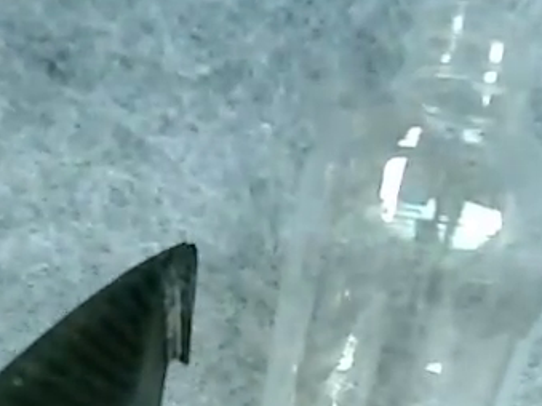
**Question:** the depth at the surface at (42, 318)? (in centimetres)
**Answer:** 15.5 centimetres

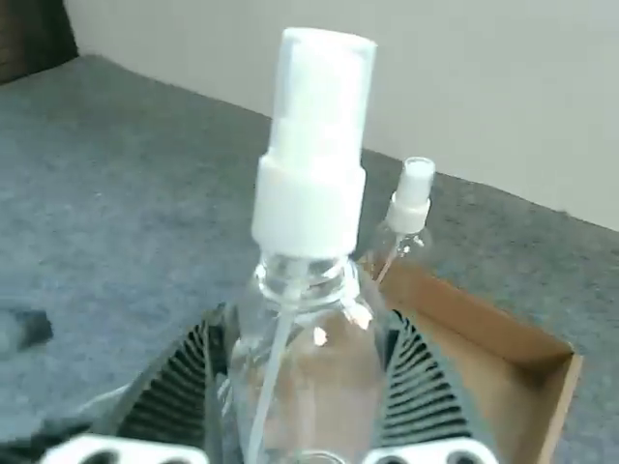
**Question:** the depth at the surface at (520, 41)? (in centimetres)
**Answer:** 35.9 centimetres

